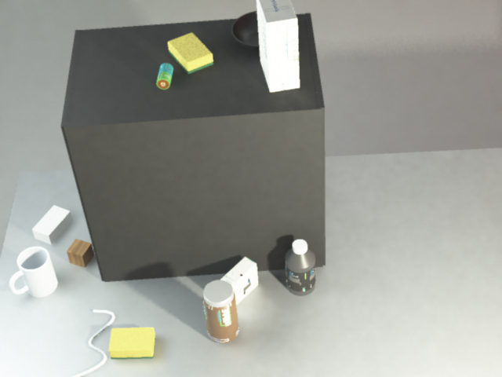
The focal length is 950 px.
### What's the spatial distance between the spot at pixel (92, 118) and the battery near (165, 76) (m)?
0.16 meters

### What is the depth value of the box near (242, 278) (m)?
2.02 meters

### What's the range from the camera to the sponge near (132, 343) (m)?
1.96 meters

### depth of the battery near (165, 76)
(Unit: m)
1.84 meters

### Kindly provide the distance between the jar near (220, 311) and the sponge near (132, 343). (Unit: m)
0.21 meters

